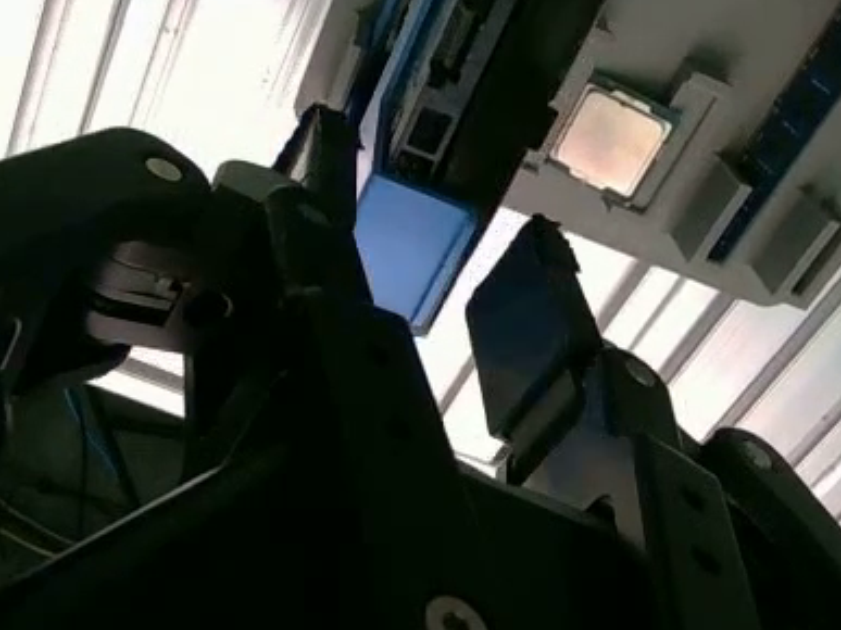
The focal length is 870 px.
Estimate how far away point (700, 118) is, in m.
0.30
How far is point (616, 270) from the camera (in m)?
0.35
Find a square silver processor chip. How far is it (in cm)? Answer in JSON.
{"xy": [613, 140], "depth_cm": 30.0}
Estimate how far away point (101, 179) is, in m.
0.10
